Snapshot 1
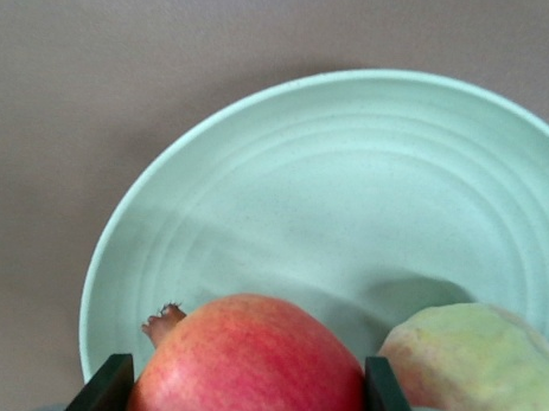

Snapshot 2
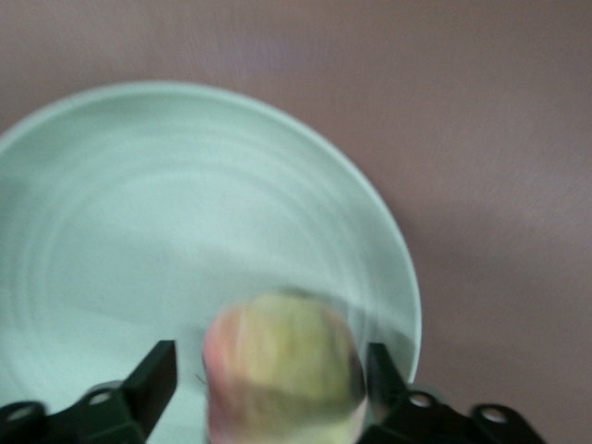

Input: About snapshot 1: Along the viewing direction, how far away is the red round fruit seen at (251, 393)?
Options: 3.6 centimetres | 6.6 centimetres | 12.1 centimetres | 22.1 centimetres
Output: 12.1 centimetres
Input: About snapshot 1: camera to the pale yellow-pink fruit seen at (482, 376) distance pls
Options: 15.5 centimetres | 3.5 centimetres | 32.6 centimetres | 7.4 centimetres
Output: 15.5 centimetres
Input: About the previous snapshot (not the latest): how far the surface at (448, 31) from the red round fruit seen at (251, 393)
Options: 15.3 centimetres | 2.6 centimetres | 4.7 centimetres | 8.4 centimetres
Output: 15.3 centimetres
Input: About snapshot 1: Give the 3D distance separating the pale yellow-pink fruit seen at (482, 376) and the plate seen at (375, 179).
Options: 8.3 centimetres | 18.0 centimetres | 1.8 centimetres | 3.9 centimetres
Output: 8.3 centimetres
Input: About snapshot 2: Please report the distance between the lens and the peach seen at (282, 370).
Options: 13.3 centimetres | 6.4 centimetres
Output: 13.3 centimetres
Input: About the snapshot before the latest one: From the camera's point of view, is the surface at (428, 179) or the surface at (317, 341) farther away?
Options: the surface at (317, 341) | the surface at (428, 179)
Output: the surface at (428, 179)
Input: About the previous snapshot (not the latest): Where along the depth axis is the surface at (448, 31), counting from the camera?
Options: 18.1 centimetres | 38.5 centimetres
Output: 18.1 centimetres
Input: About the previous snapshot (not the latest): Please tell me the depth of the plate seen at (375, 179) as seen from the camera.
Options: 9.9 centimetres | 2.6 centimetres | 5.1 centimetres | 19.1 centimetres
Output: 19.1 centimetres
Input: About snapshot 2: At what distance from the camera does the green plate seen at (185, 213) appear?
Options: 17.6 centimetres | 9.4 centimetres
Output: 17.6 centimetres
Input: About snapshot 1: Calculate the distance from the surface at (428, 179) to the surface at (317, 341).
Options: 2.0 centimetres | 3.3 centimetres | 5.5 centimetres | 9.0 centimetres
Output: 9.0 centimetres
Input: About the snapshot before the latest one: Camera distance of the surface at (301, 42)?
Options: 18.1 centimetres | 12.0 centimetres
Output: 18.1 centimetres
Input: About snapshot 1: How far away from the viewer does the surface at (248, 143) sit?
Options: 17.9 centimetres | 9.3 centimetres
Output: 17.9 centimetres
